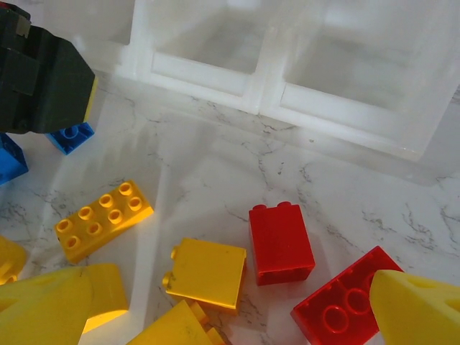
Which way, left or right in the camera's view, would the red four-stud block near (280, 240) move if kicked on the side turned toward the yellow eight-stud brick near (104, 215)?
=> right
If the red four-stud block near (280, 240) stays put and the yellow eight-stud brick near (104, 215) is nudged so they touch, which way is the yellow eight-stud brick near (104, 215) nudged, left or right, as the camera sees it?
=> right
